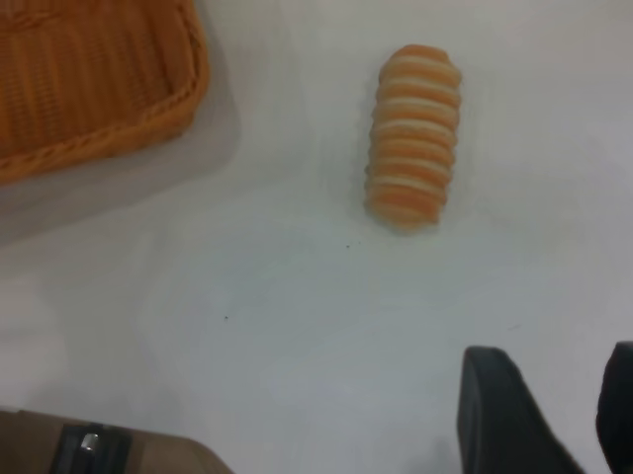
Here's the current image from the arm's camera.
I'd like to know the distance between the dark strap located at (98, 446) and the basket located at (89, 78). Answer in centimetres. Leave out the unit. 28.9
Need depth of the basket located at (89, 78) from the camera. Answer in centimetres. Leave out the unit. 49.8
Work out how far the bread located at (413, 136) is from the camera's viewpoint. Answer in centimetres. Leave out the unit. 42.8
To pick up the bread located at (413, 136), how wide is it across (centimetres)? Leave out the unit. 6.3
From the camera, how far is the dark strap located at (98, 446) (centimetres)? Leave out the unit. 41.7
